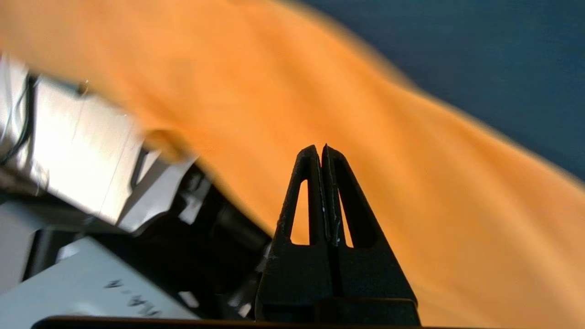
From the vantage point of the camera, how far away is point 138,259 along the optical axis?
339 millimetres

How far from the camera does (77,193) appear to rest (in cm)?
119.6

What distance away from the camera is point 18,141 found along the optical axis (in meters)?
1.204

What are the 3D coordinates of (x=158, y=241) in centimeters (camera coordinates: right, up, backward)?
(-18.5, -10.5, -40.0)

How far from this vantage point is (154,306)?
30.0cm

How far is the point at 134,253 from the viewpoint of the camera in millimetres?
345

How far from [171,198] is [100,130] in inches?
24.19

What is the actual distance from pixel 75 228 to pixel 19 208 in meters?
0.060

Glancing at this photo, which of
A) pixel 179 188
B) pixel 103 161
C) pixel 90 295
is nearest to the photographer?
pixel 90 295

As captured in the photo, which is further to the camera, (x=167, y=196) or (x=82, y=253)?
(x=167, y=196)

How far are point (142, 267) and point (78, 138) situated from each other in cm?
103.7

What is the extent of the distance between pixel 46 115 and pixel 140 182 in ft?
2.505

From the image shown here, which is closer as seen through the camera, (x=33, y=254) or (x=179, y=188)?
(x=33, y=254)

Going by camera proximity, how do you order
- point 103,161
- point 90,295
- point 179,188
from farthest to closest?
point 103,161 → point 179,188 → point 90,295

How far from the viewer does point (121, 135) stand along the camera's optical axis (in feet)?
3.417

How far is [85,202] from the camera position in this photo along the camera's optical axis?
1.192m

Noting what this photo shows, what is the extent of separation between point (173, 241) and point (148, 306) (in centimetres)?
12.2

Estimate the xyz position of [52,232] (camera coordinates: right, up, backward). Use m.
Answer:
(-0.270, -0.075, -0.325)

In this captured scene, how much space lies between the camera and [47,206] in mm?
344

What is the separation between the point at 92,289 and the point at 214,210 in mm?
408

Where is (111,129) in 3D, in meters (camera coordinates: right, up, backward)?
(-0.654, 0.127, -1.047)

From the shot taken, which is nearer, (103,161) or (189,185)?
(189,185)

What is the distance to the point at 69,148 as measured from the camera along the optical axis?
1140 millimetres
